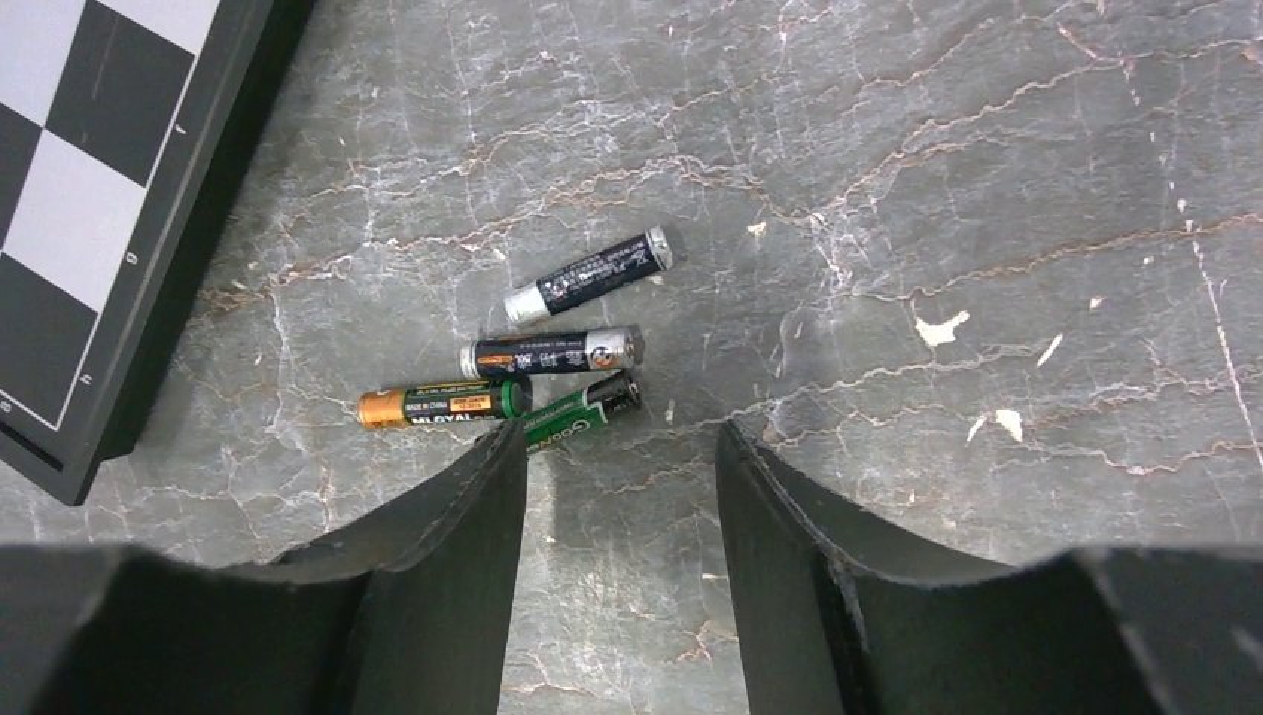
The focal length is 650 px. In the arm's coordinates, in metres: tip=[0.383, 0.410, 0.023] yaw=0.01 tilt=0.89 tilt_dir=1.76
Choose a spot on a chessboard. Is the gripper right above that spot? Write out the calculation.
Chessboard: pixel (137, 78)
Where the gripper would land: (630, 427)
Error right in the picture ≈ -0.121 m
Error up in the picture ≈ 0.087 m
Picture right, in the arm's axes = (cos(yaw), sin(yaw)) = (cos(0.01), sin(0.01)) = (1.000, 0.010)
Picture up, in the arm's axes = (-sin(yaw), cos(yaw)) = (-0.010, 1.000)
Move = error right · picture right + error up · picture up = -0.121 · (1.000, 0.010) + 0.087 · (-0.010, 1.000) = (-0.122, 0.086) m
New position = tip + move = (0.383, 0.410) + (-0.122, 0.086) = (0.261, 0.496) m
Distance to move = √((-0.122)² + 0.086²) = 0.149 m
Lined up (within 0.02 m)? 0.149 ≥ 0.02, so no
